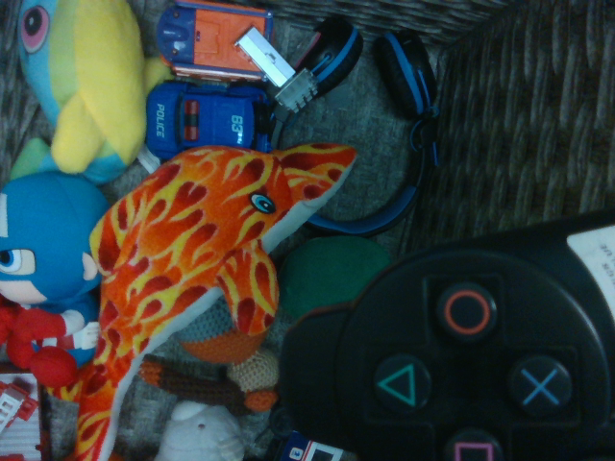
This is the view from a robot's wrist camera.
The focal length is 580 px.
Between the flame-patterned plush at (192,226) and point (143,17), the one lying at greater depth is point (143,17).
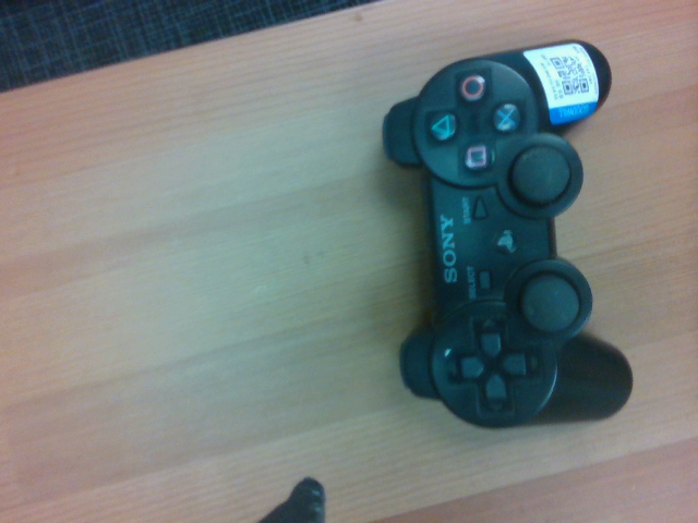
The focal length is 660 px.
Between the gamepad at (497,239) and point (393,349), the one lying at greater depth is point (393,349).
